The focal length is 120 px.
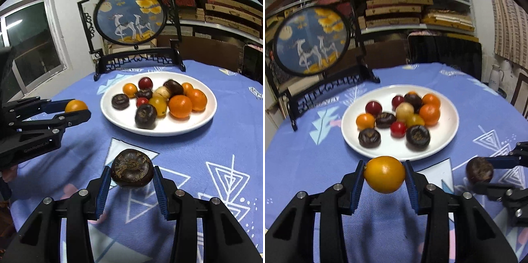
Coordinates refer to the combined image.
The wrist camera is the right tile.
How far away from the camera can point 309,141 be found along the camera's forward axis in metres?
0.266

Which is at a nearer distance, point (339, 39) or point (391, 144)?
point (391, 144)

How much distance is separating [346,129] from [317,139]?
0.339 ft

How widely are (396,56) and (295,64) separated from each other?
990mm

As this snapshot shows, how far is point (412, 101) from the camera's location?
0.831 feet

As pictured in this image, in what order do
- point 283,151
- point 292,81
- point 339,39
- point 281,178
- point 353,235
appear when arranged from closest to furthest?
1. point 353,235
2. point 281,178
3. point 283,151
4. point 339,39
5. point 292,81

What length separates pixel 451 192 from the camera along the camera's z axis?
0.160 metres

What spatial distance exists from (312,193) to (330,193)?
6.44 inches

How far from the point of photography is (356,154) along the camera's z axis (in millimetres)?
228

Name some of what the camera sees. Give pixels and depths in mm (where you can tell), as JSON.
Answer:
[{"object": "blue patterned tablecloth", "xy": [305, 162], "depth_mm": 218}, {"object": "white plate", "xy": [448, 139], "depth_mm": 191}, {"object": "white flask", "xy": [496, 77]}, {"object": "orange fruit", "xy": [384, 174], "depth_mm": 98}, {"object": "black stand", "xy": [311, 40], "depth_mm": 268}]

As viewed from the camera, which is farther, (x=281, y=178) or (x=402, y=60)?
(x=402, y=60)

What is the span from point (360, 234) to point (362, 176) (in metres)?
0.107

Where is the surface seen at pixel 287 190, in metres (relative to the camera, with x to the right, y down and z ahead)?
(-0.222, 0.125, 0.161)

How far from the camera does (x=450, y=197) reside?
7.2cm

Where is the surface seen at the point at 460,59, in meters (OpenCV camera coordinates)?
(0.734, -0.794, 1.088)

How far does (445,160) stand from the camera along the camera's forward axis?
20.4 cm

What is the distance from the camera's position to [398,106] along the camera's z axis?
25.7 centimetres

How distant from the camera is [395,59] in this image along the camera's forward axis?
1073mm
